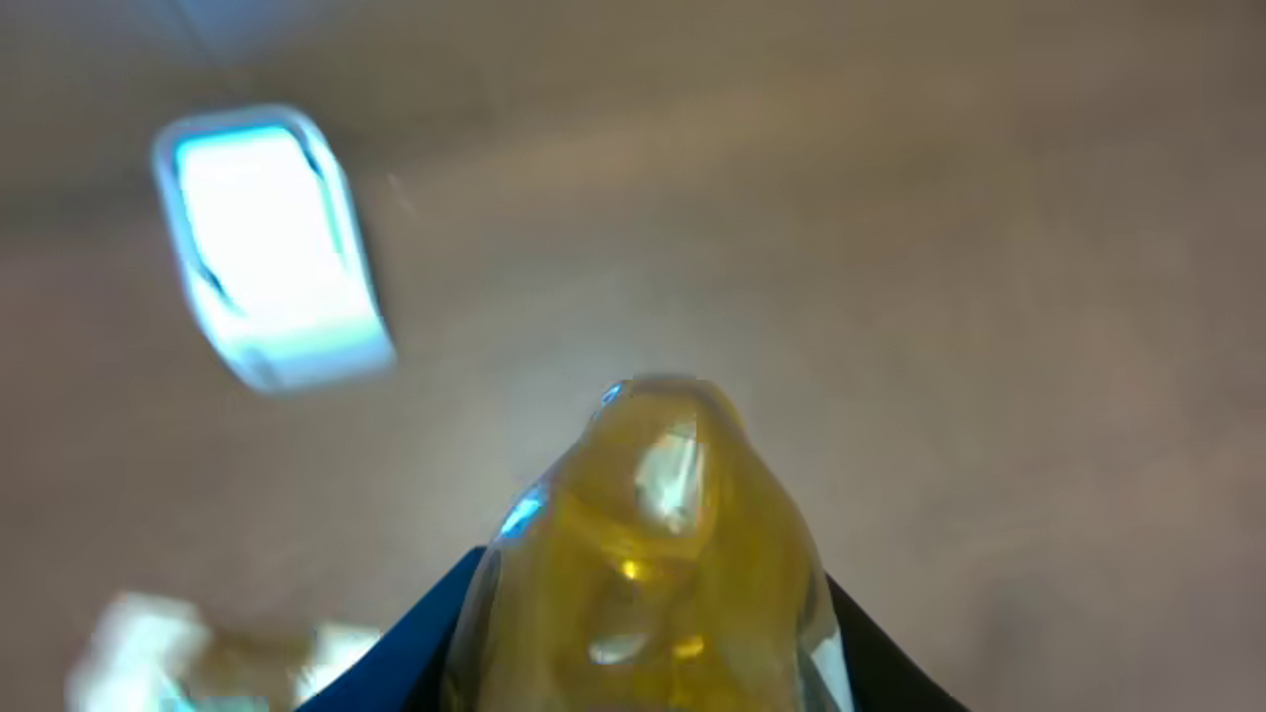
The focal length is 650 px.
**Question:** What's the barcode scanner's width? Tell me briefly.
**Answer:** Somewhere near 9.6 cm.

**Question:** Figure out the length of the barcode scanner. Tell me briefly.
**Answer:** 16.5 cm, roughly.

